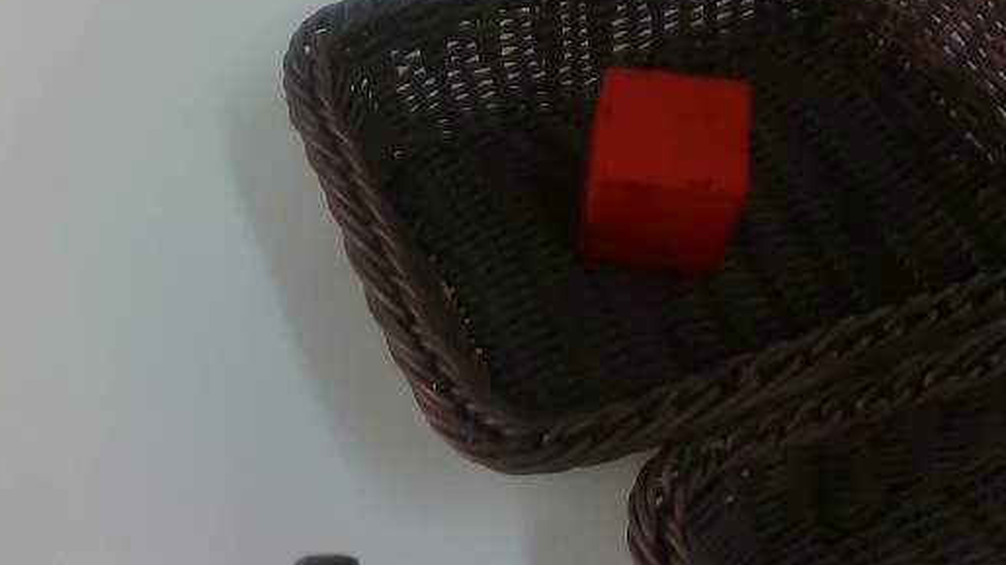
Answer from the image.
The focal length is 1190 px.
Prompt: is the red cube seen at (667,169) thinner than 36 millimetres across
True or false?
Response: false

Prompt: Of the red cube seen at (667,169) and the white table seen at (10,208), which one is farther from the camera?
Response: The white table lies farther out.

